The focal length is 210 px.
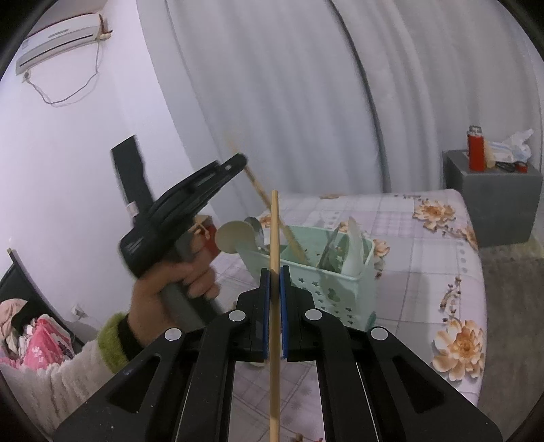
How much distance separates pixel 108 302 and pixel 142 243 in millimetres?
1725

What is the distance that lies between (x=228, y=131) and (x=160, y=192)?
753 millimetres

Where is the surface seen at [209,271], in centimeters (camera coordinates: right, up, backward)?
(-6.0, -4.4, -17.8)

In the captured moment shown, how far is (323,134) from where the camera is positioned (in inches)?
37.57

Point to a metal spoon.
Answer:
(255, 225)

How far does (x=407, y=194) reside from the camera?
49.1 cm

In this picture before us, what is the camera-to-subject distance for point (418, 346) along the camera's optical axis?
185 millimetres

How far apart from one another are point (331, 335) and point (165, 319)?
0.155 m

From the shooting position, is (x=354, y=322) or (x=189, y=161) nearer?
(x=354, y=322)

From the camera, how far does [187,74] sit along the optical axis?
3.400 feet

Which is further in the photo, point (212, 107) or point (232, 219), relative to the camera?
point (232, 219)

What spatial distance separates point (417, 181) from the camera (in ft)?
2.682

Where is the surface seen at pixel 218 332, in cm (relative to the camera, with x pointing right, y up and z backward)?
(-2.1, -4.0, -6.6)

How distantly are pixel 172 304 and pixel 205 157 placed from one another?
124.8cm

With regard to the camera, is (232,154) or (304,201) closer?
(304,201)

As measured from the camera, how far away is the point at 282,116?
100.2 centimetres

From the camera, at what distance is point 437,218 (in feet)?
1.196

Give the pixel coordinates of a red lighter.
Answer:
[476,149]

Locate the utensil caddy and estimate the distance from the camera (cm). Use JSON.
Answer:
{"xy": [340, 289], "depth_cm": 19.0}

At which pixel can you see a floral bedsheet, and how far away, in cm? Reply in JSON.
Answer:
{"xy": [425, 244], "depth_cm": 32.4}

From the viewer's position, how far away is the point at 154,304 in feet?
0.493
